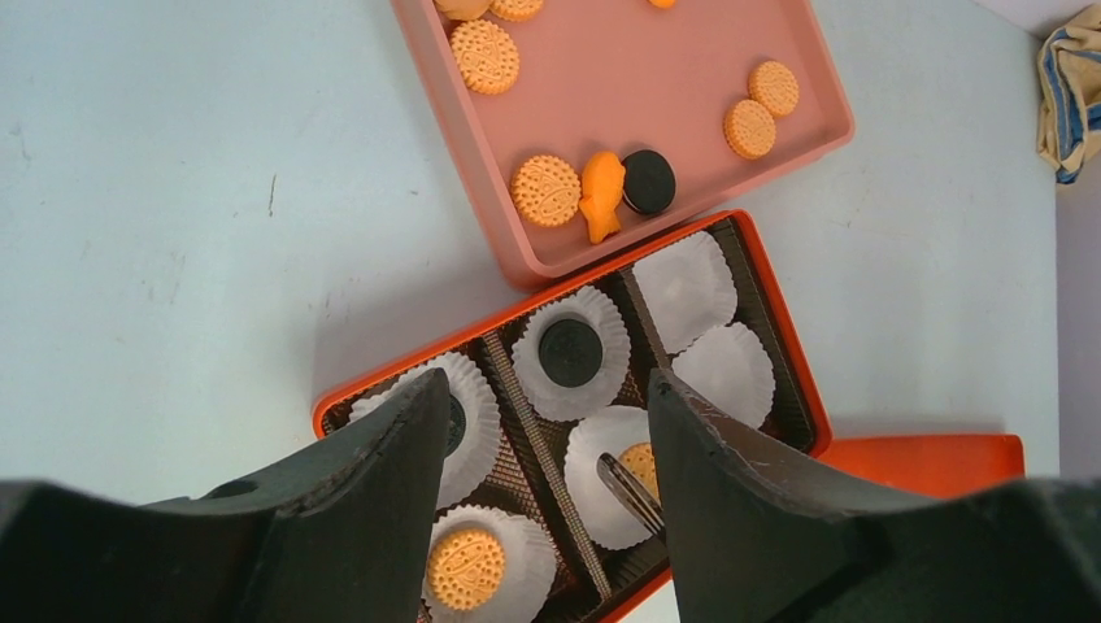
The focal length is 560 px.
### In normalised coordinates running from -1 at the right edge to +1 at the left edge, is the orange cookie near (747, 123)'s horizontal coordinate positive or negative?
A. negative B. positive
A

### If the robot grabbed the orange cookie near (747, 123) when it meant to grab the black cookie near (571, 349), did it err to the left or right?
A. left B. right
B

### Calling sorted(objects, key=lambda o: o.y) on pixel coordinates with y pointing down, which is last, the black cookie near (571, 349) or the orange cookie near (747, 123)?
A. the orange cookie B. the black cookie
B

